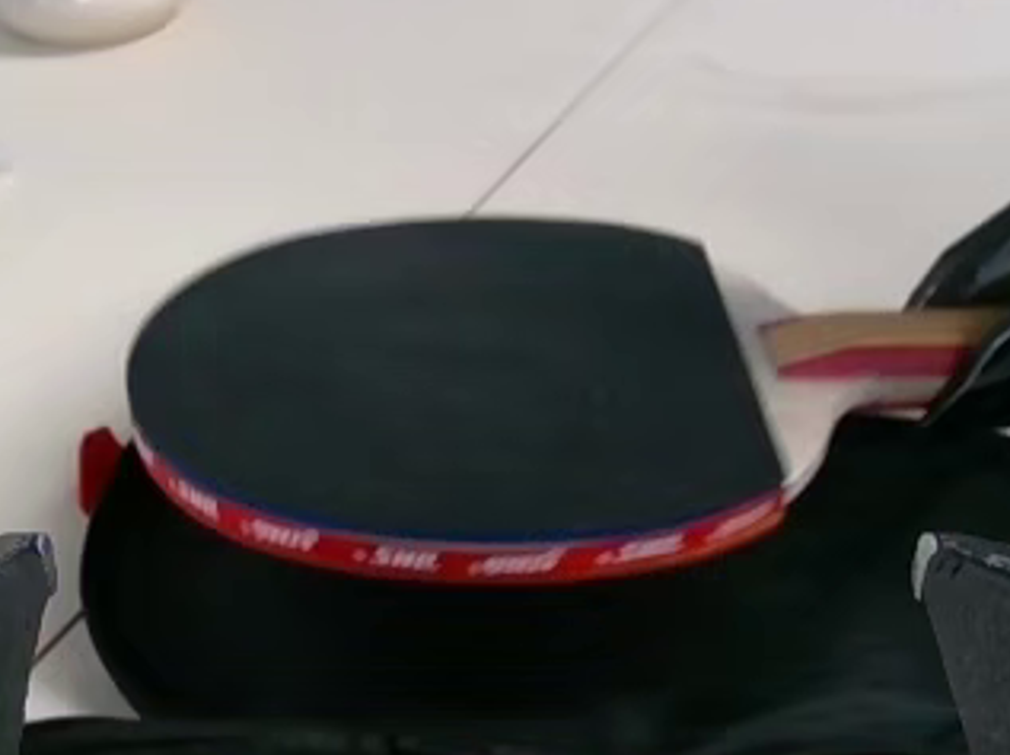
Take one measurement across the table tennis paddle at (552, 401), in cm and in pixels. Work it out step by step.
Real size ≈ 18.6 cm
Endpoints: (132, 401), (925, 401)
Size in pixels = 925 - 132 = 793 px
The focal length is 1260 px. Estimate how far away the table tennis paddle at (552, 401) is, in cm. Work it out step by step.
Distance from the camera = focal length × real size / size in pixels = 1260 × 18.6 / 793 = 29.6 cm
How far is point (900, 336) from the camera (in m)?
0.287
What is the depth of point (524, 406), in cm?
28.0
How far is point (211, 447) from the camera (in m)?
0.283
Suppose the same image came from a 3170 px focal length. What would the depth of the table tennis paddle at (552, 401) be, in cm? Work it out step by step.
Distance from the camera = focal length × real size / size in pixels = 3170 × 18.6 / 793 = 74.4 cm
